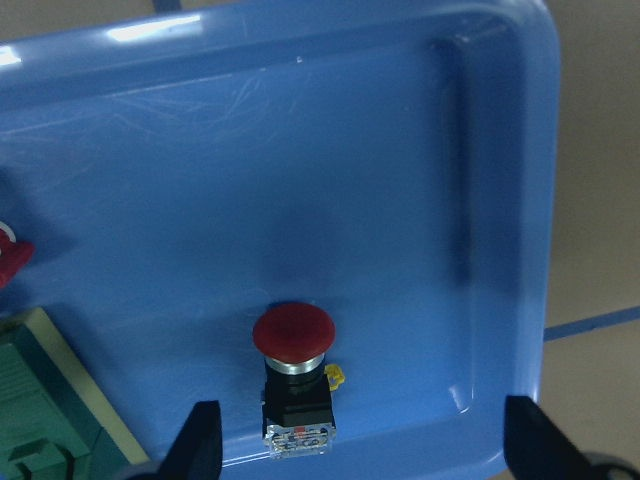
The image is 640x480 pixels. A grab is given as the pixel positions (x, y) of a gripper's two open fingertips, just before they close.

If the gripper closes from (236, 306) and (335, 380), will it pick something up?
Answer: No

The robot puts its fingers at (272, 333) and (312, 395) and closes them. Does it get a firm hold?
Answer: No

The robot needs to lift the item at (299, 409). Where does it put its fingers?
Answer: [[239, 378], [349, 366]]

